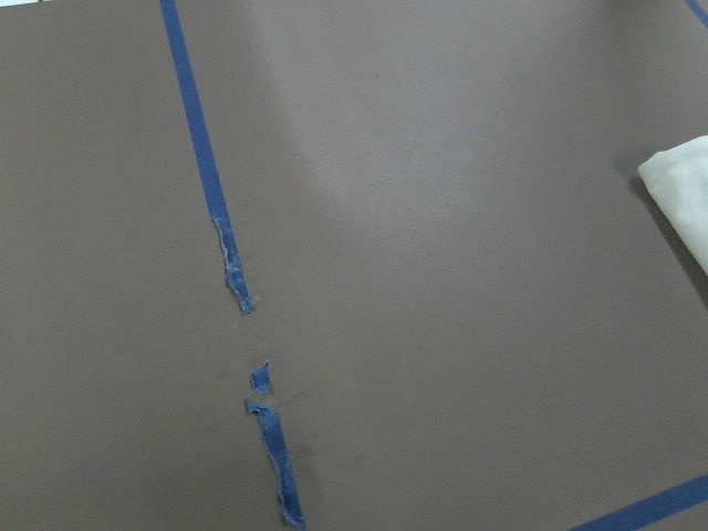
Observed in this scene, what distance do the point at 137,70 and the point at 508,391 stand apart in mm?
294

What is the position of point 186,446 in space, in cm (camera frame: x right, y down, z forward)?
(-7.6, 8.0, 23.2)

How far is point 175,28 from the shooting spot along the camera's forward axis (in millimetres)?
347

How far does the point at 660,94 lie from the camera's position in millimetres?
361

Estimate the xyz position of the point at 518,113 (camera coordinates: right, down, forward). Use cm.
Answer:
(10.8, -10.3, 34.0)

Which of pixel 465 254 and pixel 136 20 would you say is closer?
pixel 465 254

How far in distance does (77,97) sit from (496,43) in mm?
282

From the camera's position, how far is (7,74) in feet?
1.04

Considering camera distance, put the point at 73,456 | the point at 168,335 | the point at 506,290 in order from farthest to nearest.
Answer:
1. the point at 506,290
2. the point at 168,335
3. the point at 73,456

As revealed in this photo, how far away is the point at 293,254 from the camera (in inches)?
11.00

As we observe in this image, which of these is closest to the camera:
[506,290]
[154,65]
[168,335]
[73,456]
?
[73,456]

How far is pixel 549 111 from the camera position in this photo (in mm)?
344

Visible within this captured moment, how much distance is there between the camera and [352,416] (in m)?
0.24

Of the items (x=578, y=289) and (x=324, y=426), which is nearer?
(x=324, y=426)

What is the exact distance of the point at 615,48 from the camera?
37.9cm

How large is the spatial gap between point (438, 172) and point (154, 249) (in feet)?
0.56

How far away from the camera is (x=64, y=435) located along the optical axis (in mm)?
230

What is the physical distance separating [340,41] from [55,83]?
18.4 cm

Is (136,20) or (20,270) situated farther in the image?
(136,20)

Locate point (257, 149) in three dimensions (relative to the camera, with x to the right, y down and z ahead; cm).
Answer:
(-5.8, -7.1, 30.8)

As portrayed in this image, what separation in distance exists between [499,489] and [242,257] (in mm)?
171

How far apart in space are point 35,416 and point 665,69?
45.0 centimetres

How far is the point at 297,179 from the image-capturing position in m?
0.30
